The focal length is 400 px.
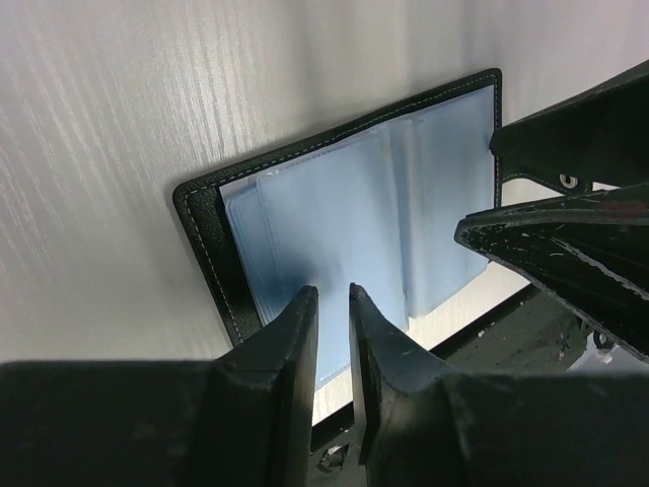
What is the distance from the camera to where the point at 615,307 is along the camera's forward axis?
0.135m

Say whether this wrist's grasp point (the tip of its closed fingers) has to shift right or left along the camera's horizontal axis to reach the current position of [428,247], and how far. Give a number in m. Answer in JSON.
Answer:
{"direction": "right", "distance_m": 0.046}

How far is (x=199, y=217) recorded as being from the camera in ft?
0.402

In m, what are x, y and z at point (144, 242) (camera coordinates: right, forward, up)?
(-0.055, 0.118, 0.000)

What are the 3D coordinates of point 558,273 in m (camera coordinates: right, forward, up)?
(0.082, 0.141, -0.010)

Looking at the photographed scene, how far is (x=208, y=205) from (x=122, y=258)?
1.15 inches

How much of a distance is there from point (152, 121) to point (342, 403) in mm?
153

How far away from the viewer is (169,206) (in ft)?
0.391

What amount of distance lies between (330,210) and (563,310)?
265 millimetres

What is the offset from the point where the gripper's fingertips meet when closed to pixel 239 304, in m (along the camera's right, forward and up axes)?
(-0.032, -0.011, -0.002)

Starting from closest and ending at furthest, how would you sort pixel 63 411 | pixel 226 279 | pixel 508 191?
pixel 63 411 → pixel 226 279 → pixel 508 191

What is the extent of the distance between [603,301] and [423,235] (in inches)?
2.92

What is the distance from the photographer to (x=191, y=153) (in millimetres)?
118

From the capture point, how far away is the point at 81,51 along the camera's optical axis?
0.096 m

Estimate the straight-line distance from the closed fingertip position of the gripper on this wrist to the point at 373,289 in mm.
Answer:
30

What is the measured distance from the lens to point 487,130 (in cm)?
19.0

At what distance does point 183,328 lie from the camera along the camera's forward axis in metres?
0.134

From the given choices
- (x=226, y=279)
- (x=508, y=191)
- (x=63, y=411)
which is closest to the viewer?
(x=63, y=411)

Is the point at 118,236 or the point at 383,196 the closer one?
the point at 118,236

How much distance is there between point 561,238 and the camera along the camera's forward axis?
13.0 centimetres

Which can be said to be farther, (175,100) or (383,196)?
(383,196)

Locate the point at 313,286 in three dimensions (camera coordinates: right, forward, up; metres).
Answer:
(-0.006, 0.147, -0.016)

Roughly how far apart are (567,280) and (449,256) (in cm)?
6.5

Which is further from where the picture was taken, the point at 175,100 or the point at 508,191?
the point at 508,191

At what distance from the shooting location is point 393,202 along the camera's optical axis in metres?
0.165

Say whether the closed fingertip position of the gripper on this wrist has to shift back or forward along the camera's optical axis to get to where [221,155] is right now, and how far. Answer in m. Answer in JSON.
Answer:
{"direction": "back", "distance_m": 0.026}
